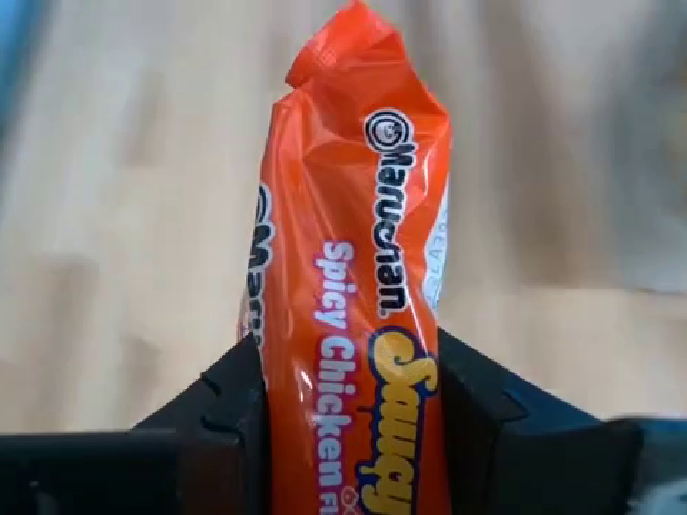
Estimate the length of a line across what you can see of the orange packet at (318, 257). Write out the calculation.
Physical size ≈ 3.4 cm
Endpoints: (251, 257), (444, 258)
Size in pixels = sqrt((444 - 251)^2 + (258 - 257)^2) = 193 px
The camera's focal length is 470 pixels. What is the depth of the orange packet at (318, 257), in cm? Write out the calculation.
Depth = focal length * physical size / size in pixels = 470 * 3.4 / 193 = 8.3 cm
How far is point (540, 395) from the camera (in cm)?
6.8
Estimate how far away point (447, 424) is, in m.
0.074
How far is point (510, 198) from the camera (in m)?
0.273
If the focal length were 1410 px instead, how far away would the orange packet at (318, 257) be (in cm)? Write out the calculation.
Depth = focal length * physical size / size in pixels = 1410 * 3.4 / 193 = 24.8 cm
